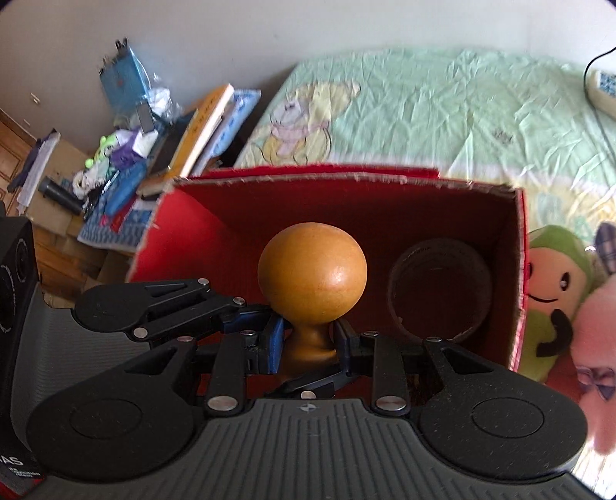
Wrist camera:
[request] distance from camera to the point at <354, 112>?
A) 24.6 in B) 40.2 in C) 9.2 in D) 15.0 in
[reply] D)
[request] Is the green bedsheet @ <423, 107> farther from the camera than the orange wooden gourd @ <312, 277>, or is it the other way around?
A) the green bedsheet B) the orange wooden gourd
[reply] A)
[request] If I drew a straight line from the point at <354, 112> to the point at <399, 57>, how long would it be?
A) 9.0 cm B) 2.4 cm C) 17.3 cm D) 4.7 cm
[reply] C)
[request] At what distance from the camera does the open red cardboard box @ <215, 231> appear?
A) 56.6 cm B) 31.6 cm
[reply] B)
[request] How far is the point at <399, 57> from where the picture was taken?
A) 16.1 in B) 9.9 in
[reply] A)
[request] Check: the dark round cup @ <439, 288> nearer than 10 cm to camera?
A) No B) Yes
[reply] A)
